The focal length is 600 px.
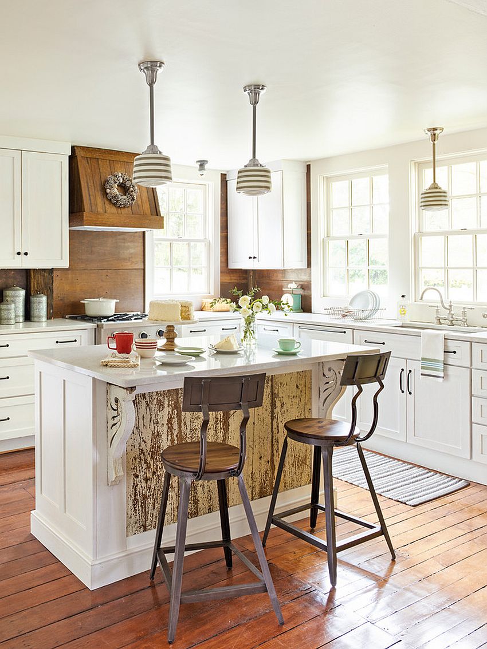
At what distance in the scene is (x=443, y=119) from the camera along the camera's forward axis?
4449 millimetres

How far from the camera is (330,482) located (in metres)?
2.84

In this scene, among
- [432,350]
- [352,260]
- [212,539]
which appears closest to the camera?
[212,539]

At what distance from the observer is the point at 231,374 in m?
2.94

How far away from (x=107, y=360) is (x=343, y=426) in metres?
1.23

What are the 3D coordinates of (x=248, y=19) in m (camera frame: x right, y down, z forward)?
(0.02, -1.34, 2.63)

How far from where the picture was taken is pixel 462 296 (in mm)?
5031

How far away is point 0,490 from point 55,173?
2.74 meters

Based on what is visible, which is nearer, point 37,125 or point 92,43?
point 92,43

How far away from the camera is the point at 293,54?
10.1 feet

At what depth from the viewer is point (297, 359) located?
10.2 feet

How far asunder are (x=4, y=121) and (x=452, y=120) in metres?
3.35

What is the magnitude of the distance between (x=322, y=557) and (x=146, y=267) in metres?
3.90

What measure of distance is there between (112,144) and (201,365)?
3138 millimetres

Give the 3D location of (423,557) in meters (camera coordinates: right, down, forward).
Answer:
(0.92, 1.20, 3.08)

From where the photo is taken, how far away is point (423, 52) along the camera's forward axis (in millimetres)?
3059

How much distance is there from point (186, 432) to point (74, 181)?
3.20 m

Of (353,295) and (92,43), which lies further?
(353,295)

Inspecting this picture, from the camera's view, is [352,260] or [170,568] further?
[352,260]

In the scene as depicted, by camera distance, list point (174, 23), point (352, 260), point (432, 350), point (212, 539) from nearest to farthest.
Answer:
point (174, 23) → point (212, 539) → point (432, 350) → point (352, 260)

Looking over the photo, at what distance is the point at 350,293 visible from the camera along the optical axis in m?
6.02

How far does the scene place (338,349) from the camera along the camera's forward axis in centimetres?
345

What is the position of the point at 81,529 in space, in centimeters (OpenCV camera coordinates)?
(-78, 99, 287)
